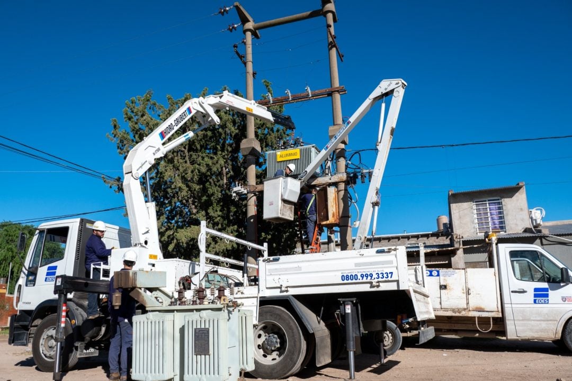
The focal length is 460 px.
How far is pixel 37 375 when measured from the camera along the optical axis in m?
8.13

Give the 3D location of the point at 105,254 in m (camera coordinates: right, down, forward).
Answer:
(-3.50, 1.24, 8.80)

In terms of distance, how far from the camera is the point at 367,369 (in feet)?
25.7

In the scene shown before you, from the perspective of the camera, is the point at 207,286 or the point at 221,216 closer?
the point at 207,286

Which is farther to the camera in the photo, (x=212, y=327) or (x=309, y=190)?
(x=309, y=190)

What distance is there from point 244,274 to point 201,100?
176 inches

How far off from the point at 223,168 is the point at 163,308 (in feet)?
34.3

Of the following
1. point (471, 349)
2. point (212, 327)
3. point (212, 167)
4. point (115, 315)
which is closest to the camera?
point (212, 327)

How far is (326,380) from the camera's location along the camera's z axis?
6.94 meters

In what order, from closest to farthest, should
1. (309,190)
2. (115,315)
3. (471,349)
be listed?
1. (115,315)
2. (471,349)
3. (309,190)

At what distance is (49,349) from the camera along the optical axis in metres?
8.61

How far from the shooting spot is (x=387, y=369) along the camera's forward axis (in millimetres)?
7809

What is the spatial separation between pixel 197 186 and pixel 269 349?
9.09 meters

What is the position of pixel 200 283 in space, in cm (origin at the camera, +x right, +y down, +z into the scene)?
(-137, 149, 731)

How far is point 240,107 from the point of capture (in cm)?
1106

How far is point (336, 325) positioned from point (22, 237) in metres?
6.31

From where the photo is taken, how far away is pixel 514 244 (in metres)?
9.85

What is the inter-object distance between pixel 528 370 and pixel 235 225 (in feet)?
34.2

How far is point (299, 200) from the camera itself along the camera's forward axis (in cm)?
1201

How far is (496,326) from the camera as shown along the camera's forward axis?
385 inches

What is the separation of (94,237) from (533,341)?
10.6 m

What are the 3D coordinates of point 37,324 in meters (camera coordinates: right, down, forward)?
(-4.91, 2.64, 8.98)

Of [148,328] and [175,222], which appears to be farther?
[175,222]
